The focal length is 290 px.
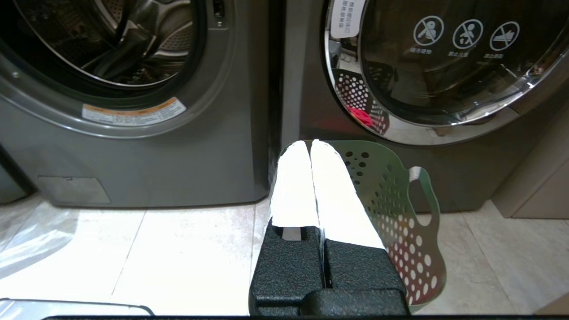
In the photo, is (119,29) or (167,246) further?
(119,29)

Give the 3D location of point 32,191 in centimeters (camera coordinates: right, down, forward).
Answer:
(-78.5, 9.9, 88.8)

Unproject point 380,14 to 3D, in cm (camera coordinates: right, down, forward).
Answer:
(17.1, -25.9, 50.7)

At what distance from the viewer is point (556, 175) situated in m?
0.762

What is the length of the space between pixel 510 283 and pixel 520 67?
1.849 feet

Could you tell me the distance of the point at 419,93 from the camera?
613mm

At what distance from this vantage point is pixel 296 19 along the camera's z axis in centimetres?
53.3

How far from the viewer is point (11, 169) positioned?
812mm

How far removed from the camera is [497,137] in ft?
2.267

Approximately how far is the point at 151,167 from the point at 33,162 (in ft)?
0.962

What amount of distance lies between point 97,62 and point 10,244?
0.565 metres

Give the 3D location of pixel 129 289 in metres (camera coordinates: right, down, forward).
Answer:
(-0.381, 0.318, 0.704)

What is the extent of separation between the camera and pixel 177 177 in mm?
788

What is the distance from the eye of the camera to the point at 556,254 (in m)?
0.827

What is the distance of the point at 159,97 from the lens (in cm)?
66.7

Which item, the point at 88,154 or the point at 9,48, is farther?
the point at 88,154

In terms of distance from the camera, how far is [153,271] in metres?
0.740

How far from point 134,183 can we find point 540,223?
1237 mm

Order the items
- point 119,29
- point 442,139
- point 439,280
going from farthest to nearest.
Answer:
point 119,29 → point 442,139 → point 439,280

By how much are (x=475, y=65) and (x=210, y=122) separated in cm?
57.7

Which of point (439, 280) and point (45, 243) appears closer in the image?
point (439, 280)

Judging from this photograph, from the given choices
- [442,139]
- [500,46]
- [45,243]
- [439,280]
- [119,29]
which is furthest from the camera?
[119,29]

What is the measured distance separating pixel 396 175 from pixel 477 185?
350 millimetres
